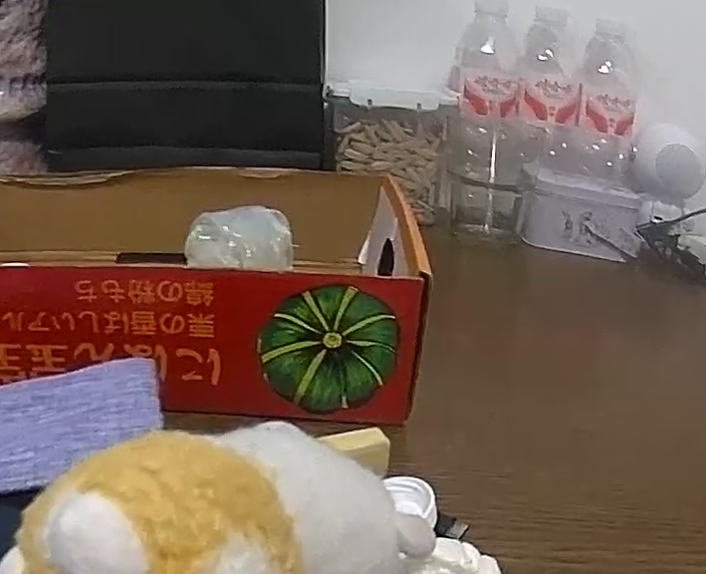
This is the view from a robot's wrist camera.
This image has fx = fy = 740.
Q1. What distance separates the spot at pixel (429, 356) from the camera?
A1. Around 0.410 meters.

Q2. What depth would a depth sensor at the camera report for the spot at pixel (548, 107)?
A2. Around 0.700 meters.

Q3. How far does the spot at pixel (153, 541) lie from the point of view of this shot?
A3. Around 0.125 meters.

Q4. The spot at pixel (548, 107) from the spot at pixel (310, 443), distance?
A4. Around 0.590 meters.

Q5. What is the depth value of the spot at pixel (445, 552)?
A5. Around 0.216 meters.

